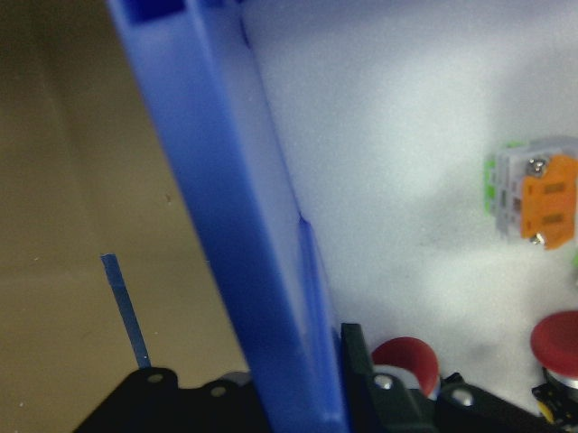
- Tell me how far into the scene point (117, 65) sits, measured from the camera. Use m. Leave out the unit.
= 0.216
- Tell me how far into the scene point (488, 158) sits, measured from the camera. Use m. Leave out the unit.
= 0.176
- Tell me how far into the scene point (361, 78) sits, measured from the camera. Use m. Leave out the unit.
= 0.171
